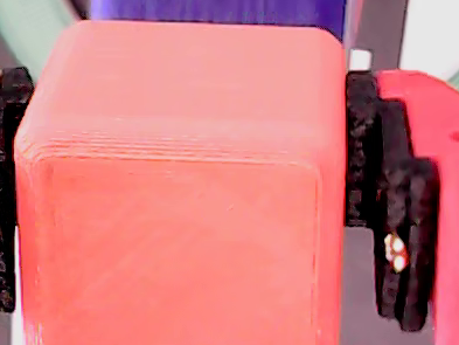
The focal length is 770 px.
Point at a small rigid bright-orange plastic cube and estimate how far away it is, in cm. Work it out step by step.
Position in the image: (179, 147)
Opposite edges: (18, 194), (343, 194)
Size in the image = 343 - 18 = 325 px
Actual size ~ 4.4 cm
Distance = focal length * actual size / size in the image = 770 * 4.4 / 325 = 10.4 cm
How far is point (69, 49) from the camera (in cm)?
11.6
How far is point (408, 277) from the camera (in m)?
0.10
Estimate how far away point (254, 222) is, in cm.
10.4
